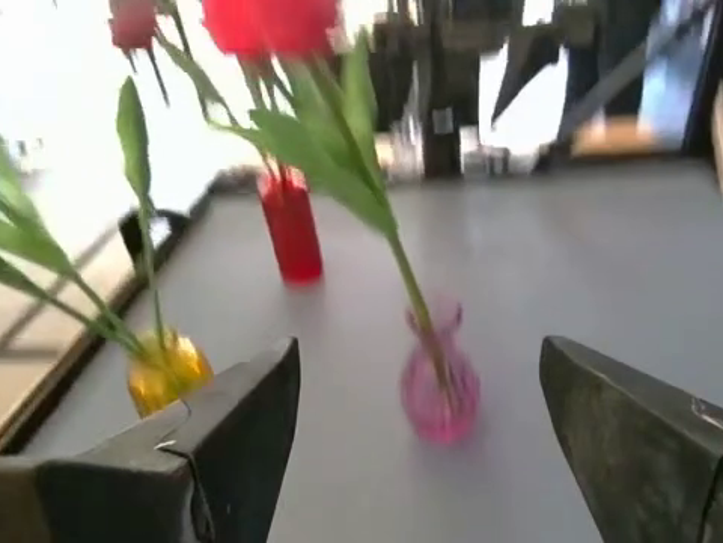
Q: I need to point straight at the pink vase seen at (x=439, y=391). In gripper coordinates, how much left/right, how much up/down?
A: Shift 0.035 m right and 0.142 m down.
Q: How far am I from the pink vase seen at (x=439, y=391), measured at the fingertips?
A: 0.252 m, roughly.
